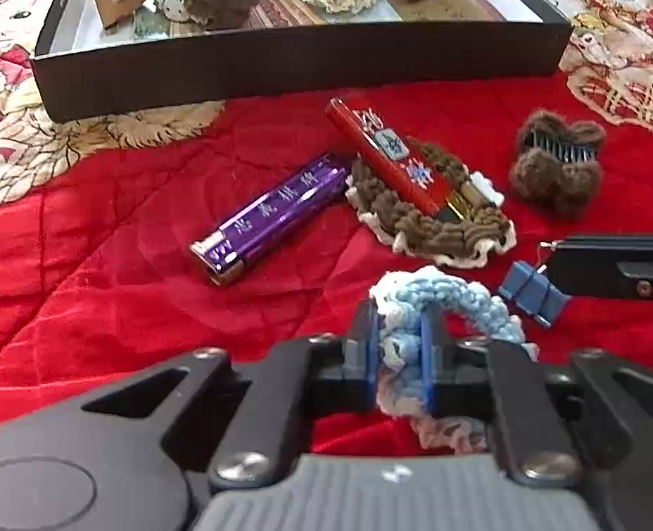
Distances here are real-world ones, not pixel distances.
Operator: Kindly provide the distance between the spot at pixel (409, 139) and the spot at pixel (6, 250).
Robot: 19.3 cm.
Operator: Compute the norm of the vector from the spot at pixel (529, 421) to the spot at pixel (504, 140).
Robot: 21.9 cm.
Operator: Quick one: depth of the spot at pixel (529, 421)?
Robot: 7.4 cm.
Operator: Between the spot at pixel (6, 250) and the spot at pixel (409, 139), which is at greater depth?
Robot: The spot at pixel (409, 139).
